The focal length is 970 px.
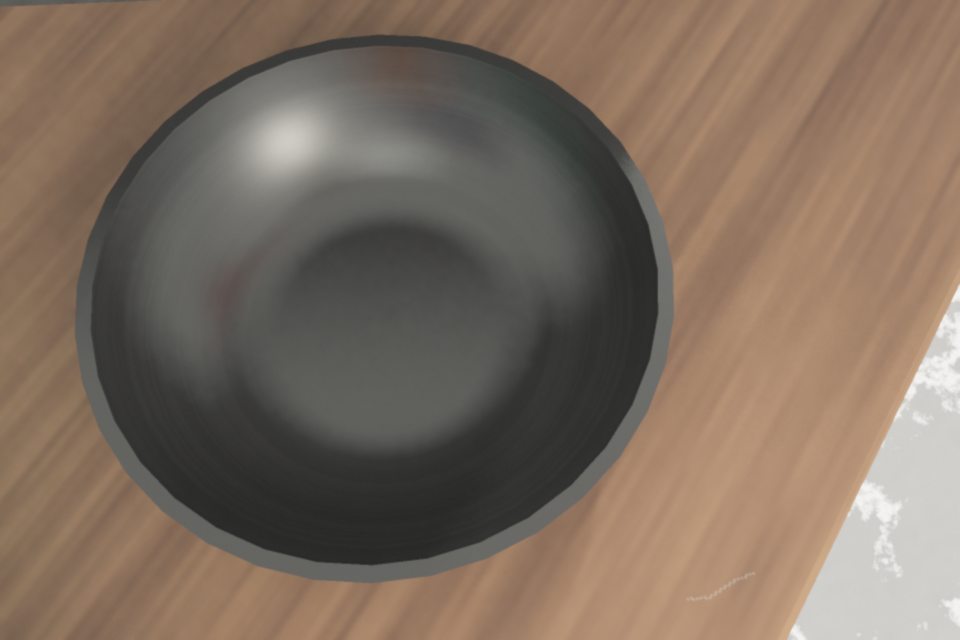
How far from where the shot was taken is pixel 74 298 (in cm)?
21.9

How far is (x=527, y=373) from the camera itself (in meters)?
0.206

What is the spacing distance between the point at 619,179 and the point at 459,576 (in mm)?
87

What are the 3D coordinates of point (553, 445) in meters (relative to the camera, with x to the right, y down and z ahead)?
(0.014, 0.024, 0.189)

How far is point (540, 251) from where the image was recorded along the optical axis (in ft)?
0.702

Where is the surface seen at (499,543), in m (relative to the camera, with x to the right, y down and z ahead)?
(0.003, 0.039, 0.169)

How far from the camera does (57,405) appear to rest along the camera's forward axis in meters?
0.209

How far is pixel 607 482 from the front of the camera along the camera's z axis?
0.202 metres

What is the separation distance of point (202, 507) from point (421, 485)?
0.141ft

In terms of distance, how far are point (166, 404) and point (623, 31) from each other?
143mm

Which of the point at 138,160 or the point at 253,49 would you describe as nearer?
the point at 138,160

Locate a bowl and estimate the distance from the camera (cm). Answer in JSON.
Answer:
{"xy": [374, 308], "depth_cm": 21.3}

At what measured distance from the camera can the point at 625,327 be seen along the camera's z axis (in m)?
0.194

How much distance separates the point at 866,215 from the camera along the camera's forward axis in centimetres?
22.5

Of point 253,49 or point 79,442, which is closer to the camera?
point 79,442

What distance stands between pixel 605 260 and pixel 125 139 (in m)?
0.120

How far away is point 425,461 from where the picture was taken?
19.9cm

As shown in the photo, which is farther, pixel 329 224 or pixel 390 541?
pixel 329 224
